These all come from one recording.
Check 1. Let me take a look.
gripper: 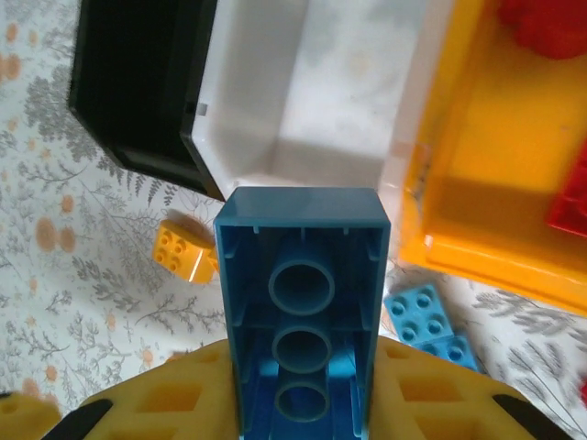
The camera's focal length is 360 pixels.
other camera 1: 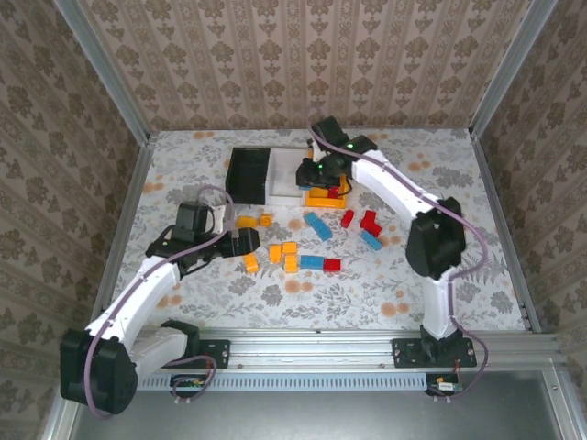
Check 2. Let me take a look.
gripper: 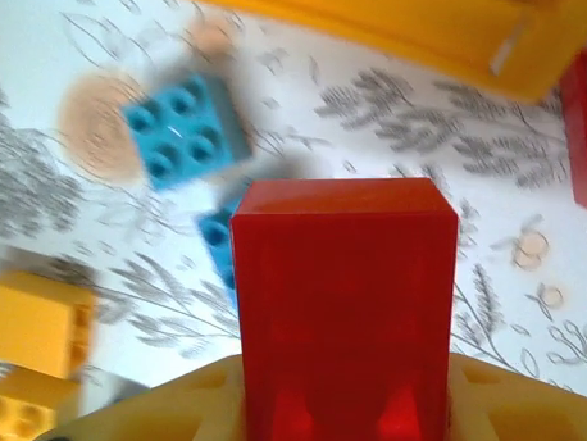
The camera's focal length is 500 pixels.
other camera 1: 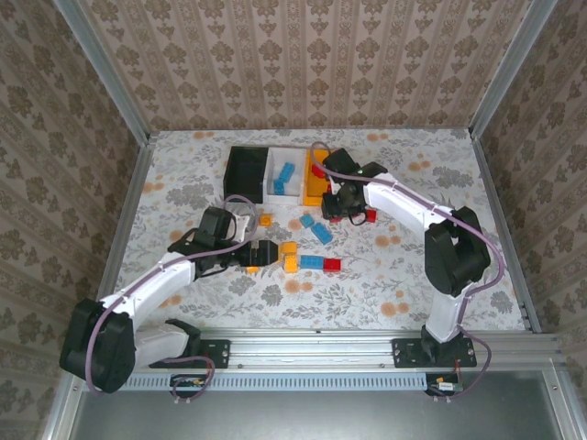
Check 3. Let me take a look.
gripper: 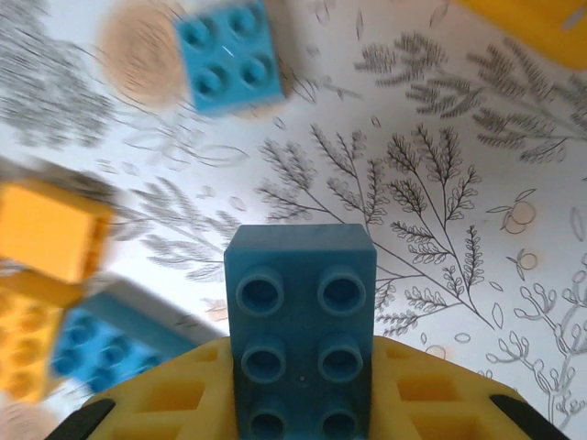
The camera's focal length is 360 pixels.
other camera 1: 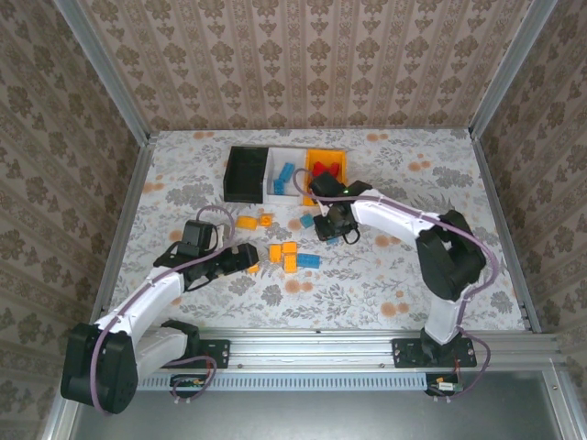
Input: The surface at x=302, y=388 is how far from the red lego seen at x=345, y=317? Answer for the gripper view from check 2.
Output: 0.5 inches
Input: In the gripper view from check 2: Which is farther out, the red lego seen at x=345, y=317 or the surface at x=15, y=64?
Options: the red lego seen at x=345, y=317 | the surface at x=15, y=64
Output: the surface at x=15, y=64
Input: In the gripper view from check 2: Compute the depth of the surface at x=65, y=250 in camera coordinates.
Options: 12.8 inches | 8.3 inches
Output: 8.3 inches
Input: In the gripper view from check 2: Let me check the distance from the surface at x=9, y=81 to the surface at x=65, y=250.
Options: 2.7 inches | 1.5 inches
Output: 2.7 inches
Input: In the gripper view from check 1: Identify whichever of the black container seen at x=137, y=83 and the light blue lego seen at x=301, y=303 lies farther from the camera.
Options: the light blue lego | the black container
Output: the black container
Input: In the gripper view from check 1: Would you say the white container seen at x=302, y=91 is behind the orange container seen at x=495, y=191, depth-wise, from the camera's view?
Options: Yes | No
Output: Yes
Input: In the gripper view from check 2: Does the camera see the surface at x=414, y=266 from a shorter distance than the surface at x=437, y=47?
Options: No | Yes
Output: Yes
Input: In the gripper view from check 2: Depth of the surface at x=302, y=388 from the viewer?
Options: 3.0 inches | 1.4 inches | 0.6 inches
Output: 3.0 inches
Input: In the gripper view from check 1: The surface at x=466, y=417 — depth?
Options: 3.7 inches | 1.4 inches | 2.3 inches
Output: 2.3 inches
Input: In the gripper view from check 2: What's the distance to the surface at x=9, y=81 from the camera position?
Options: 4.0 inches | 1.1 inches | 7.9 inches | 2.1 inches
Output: 7.9 inches
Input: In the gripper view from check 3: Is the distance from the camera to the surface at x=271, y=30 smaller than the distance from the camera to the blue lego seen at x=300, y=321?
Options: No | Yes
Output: No
